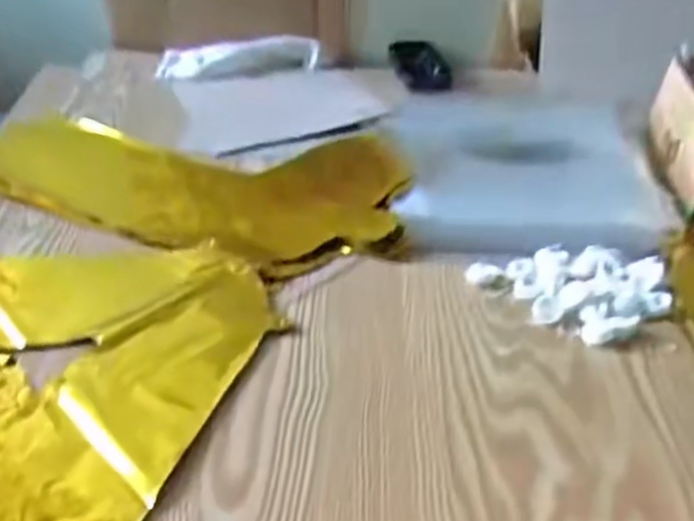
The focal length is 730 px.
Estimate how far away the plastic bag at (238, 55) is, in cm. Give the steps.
Opposite edges: (157, 65), (321, 50)
Actual span ≈ 18.8 cm
Apparent span = √((321 - 157)² + (65 - 50)²) = 165 px
Distance from the camera = focal length · actual span / apparent span = 730 · 18.8 / 165 = 83.2 cm
